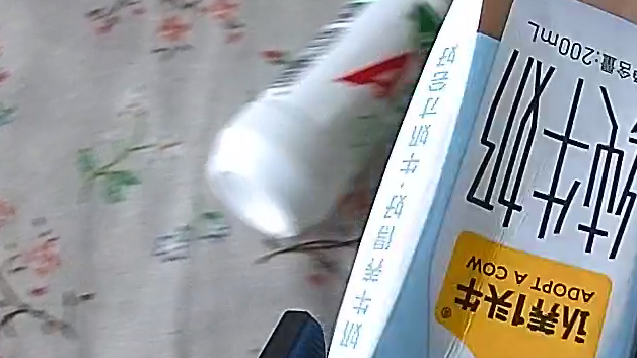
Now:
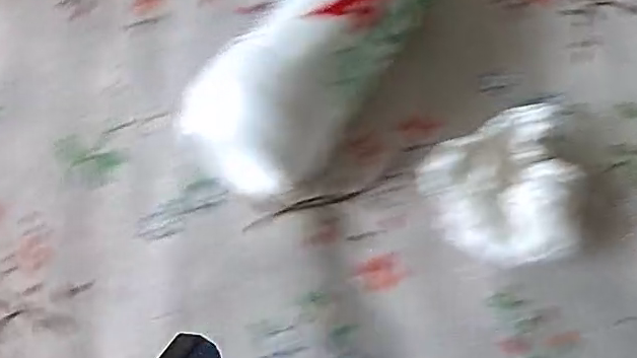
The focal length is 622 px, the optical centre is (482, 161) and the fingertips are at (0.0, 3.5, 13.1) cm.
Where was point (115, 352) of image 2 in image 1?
out of view
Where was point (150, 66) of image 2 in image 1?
[171, 94]
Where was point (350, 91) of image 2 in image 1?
[365, 153]
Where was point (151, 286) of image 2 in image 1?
[158, 304]
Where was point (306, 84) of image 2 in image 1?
[330, 144]
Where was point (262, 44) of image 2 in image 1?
[295, 102]
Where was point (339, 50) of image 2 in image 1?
[361, 115]
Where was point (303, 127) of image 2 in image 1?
[322, 182]
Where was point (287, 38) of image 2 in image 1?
[318, 99]
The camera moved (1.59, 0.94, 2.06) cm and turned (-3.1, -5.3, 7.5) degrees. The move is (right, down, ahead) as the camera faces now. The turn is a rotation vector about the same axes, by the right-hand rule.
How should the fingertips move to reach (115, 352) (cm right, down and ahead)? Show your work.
Match in image 1: out of view, so can't triangulate
Depth by eye ≈ 13.9 cm
Right of the camera ≈ -9.8 cm
Down from the camera ≈ 5.1 cm
Offset = (right, down, depth) − fingertips = (-9.8, 5.1, 13.9) − (0.0, 3.5, 13.1) = (-9.8, 1.6, 0.8) cm
Between the fingers? no
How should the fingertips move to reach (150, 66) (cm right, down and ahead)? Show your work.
Match in image 1: (171, 94)
Lens distortion: too large to triangulate
Depth by eye ≈ 17.2 cm
Right of the camera ≈ -10.3 cm
Down from the camera ≈ -3.0 cm
Offset = (right, down, depth) − fingertips = (-10.3, -3.0, 17.2) − (0.0, 3.5, 13.1) = (-10.3, -6.5, 4.1) cm
Between the fingers? no
